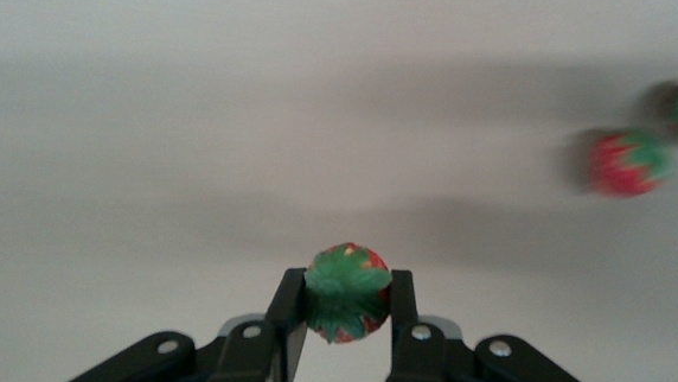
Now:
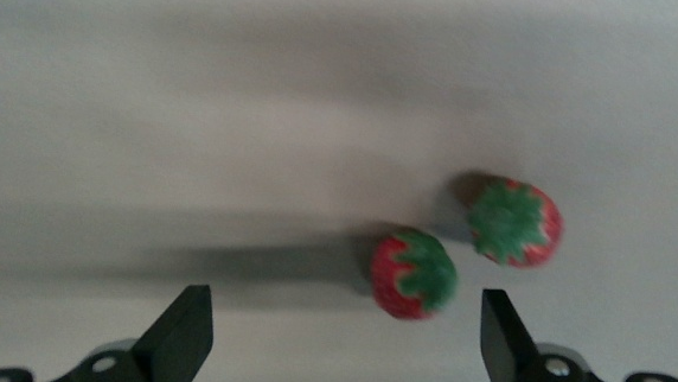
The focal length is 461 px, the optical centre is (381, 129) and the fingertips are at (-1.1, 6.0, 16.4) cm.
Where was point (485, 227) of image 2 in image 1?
out of view
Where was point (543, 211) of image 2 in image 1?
out of view
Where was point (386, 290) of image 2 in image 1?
[612, 170]
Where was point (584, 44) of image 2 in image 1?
out of view
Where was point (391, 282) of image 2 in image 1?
[616, 165]
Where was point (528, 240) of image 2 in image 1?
out of view
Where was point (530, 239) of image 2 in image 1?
out of view
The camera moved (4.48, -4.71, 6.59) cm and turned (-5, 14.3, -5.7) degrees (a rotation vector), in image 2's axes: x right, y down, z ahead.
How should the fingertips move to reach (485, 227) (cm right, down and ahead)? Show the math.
Same point in image 1: out of view, so can't triangulate
Estimated depth ≈ 15.7 cm
Right of the camera = (x - centre x) · depth / focal length = (485 - 381) · 15.7 / 461 = 3.5 cm
Down from the camera = (y - centre y) · depth / focal length = (227 - 129) · 15.7 / 461 = 3.3 cm
Offset = (right, down, depth) - fingertips = (3.5, 3.3, 15.7) - (-1.1, 6.0, 16.4) = (4.6, -2.7, -0.7) cm
If I closed now, would that point be between the fingertips? no
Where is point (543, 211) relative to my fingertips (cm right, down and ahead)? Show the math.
Same point in image 1: out of view, so can't triangulate
Estimated depth ≈ 15.4 cm
Right of the camera = (x - centre x) · depth / focal length = (543 - 381) · 15.4 / 461 = 5.4 cm
Down from the camera = (y - centre y) · depth / focal length = (211 - 129) · 15.4 / 461 = 2.7 cm
Offset = (right, down, depth) - fingertips = (5.4, 2.7, 15.4) - (-1.1, 6.0, 16.4) = (6.5, -3.3, -1.0) cm
If I closed now, would that point be between the fingertips? no
